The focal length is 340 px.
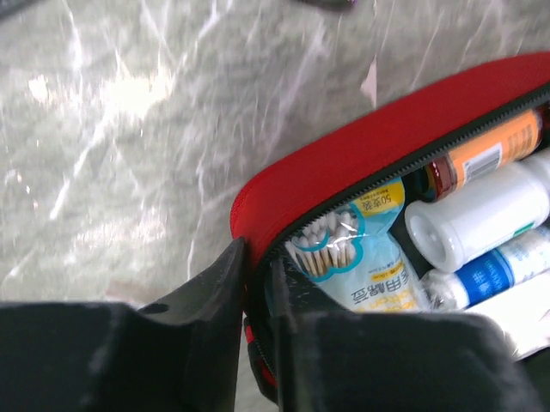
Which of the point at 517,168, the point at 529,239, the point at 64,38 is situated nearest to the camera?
the point at 64,38

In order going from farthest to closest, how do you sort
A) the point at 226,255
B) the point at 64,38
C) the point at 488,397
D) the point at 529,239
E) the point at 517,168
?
the point at 529,239
the point at 517,168
the point at 64,38
the point at 226,255
the point at 488,397

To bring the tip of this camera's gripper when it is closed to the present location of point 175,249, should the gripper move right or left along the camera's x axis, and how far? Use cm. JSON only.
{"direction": "left", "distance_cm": 5.4}

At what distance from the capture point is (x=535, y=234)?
0.214 m

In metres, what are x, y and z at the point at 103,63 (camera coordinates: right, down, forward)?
(-0.085, -0.073, 0.167)

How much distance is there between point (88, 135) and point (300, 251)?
13.1cm

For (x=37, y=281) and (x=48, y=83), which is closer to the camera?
(x=48, y=83)

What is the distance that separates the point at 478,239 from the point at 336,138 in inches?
3.80

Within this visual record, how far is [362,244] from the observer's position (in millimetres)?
194

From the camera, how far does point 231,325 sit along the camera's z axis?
0.093 m

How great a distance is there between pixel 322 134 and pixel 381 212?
58mm

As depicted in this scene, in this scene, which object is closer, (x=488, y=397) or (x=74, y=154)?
(x=488, y=397)

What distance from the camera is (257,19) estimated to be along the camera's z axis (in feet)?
0.572

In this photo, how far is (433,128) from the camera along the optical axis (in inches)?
5.34

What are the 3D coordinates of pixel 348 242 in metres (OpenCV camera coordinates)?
(0.043, 0.020, 0.193)

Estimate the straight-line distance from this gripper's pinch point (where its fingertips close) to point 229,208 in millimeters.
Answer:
61

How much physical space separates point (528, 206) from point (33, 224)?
10.84 inches

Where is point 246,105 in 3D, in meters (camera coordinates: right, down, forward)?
(-0.015, -0.057, 0.187)

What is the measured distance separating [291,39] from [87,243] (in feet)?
0.536

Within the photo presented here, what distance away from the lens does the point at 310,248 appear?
19.3 cm

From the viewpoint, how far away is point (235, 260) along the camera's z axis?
0.381ft

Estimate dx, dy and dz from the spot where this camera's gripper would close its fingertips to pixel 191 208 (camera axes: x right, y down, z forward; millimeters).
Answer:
(-43, -18, 51)

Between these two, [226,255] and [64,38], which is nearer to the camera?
[226,255]

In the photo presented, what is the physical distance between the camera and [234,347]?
10.0 cm

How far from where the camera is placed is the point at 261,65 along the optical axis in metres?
0.182

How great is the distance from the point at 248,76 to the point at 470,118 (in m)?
0.111

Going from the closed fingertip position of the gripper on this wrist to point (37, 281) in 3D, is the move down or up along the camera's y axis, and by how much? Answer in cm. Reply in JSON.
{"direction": "down", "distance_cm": 2.6}
